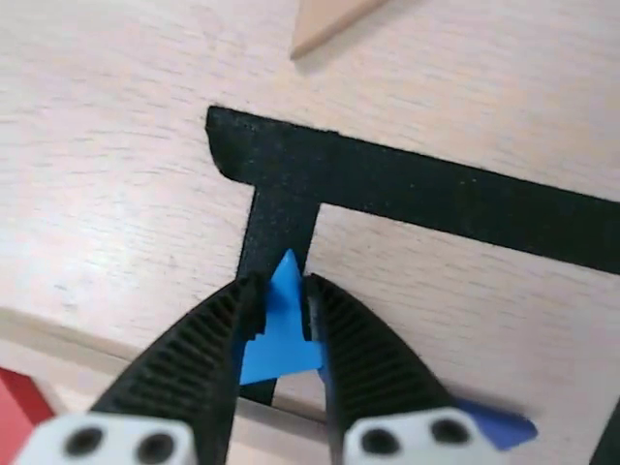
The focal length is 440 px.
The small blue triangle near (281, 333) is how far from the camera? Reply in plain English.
I'd estimate 127 millimeters.
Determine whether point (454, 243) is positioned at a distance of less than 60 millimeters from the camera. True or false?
false
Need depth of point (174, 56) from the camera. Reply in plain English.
Close to 114 millimeters.
